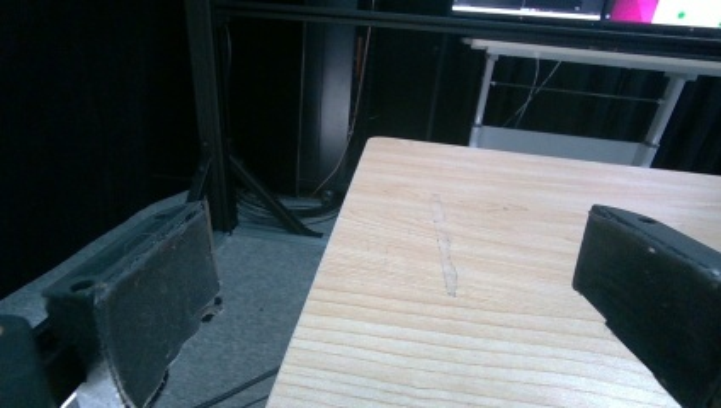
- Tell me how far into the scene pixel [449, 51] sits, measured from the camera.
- Around 164.0 centimetres
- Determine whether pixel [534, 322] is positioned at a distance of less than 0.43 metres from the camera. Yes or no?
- Yes
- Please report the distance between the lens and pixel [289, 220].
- Around 137.4 centimetres
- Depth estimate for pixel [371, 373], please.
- Around 16.7 centimetres
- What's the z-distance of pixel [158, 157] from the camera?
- Around 127.4 centimetres
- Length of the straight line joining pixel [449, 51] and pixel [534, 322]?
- Around 164.5 centimetres
